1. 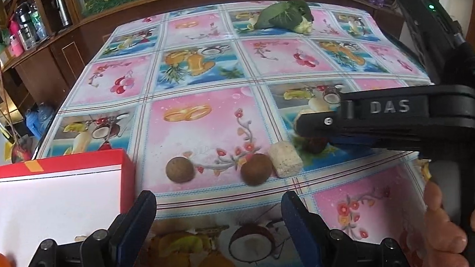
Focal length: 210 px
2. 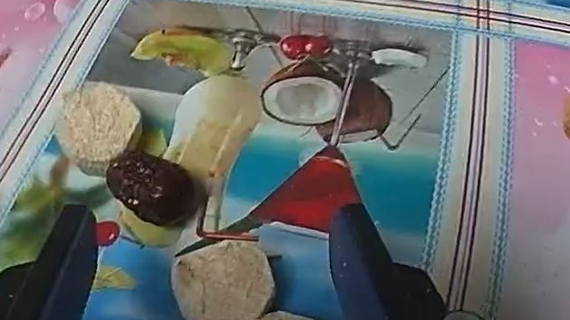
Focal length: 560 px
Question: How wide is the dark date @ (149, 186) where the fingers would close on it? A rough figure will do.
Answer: About 2 cm

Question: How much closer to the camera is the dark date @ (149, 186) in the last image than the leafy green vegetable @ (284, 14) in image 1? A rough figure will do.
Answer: 21 cm

